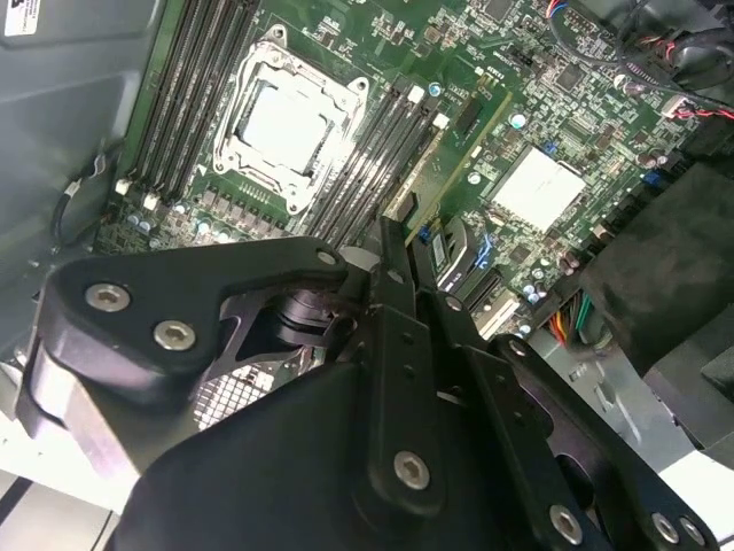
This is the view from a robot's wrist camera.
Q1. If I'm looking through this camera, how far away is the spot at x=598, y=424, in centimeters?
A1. About 10.2 cm.

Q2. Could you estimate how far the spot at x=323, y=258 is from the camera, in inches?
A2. About 4.7 in.

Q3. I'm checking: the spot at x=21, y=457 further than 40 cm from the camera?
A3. Yes.

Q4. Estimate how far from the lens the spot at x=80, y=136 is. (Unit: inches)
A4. About 10.1 in.

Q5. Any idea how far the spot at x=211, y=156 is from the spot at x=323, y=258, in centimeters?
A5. About 21.9 cm.

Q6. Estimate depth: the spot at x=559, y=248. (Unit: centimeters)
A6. About 31.9 cm.

